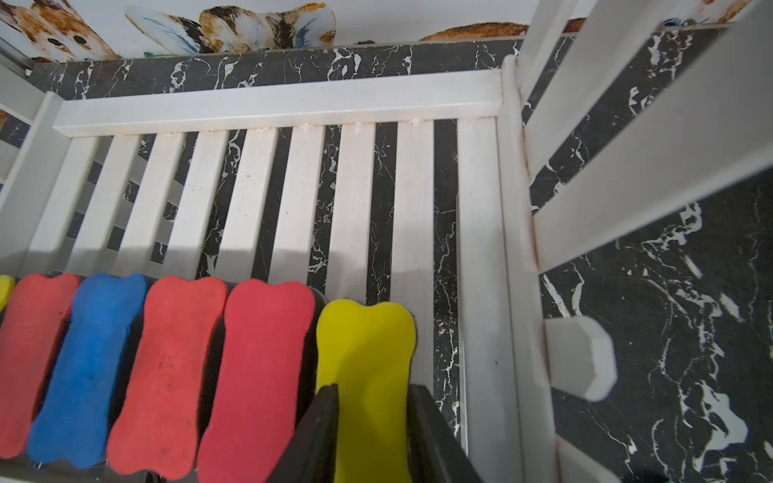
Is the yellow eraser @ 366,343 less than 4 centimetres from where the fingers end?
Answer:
Yep.
